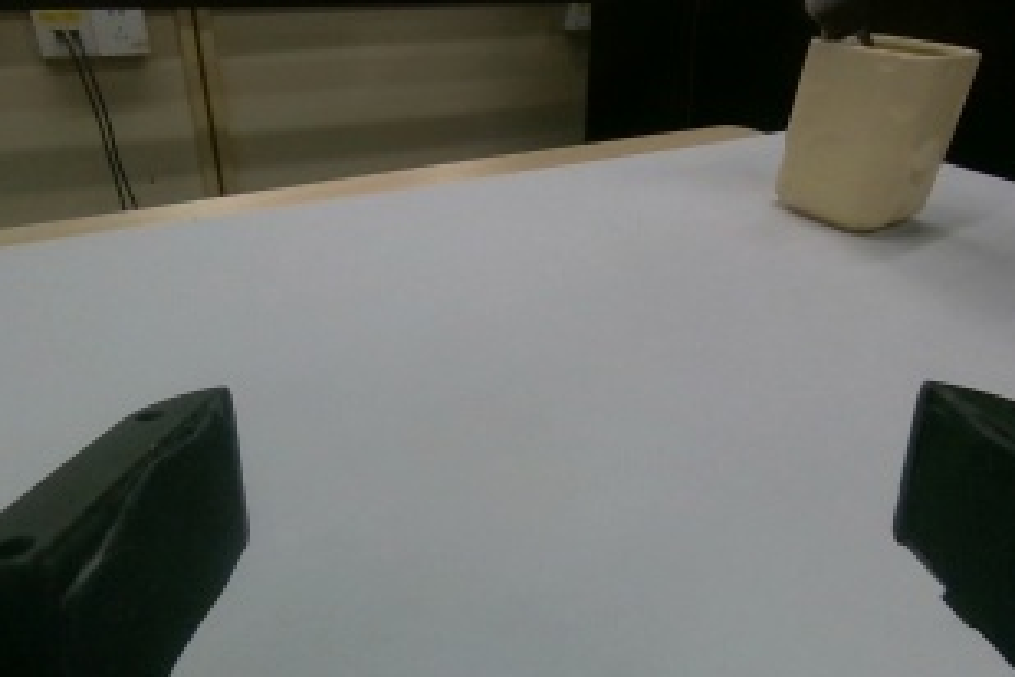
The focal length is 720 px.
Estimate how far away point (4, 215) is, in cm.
125.0
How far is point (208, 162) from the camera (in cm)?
142.9
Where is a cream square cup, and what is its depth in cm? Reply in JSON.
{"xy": [885, 93], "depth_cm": 41.5}
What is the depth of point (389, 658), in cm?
18.4
